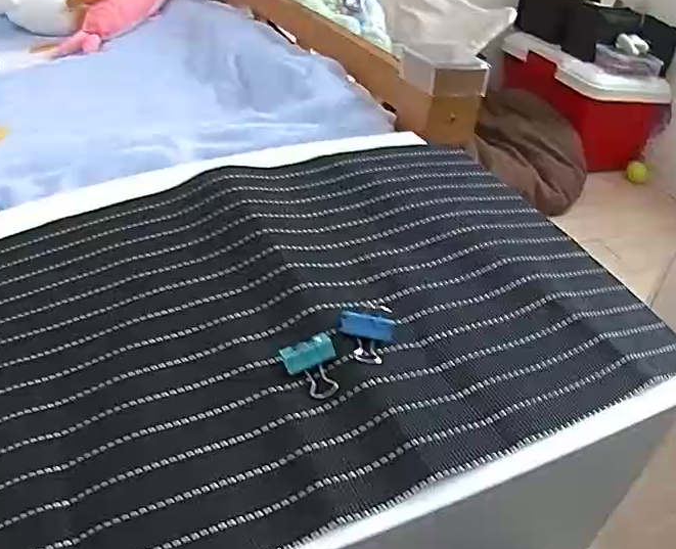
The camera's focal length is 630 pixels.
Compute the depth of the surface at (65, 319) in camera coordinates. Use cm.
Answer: 33.5 cm
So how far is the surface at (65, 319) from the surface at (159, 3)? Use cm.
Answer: 103.3 cm
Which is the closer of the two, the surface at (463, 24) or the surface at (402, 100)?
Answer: the surface at (402, 100)
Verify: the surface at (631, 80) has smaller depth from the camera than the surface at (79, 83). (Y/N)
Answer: N
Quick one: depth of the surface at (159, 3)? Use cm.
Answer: 116.3 cm
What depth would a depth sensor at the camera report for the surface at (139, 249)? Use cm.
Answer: 39.0 cm
